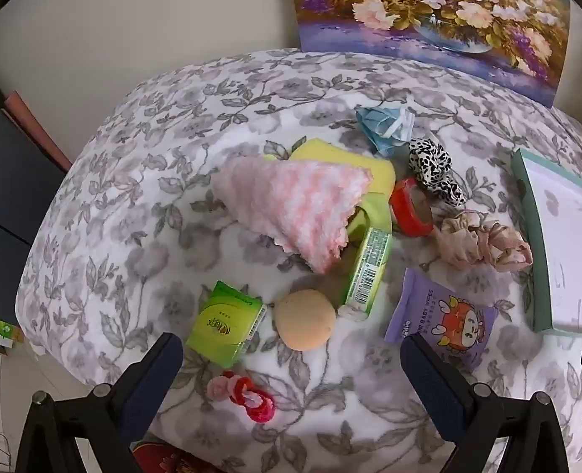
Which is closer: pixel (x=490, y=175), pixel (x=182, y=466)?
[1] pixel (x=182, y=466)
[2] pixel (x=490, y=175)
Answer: 1
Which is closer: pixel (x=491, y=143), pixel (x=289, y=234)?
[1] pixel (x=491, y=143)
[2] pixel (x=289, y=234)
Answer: 2
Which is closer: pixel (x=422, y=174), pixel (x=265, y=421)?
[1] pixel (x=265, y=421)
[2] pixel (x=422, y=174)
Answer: 1
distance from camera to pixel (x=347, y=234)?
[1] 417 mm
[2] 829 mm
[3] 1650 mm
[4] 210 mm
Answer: 4
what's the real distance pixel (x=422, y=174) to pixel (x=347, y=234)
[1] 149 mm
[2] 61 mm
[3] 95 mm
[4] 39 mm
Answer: 3
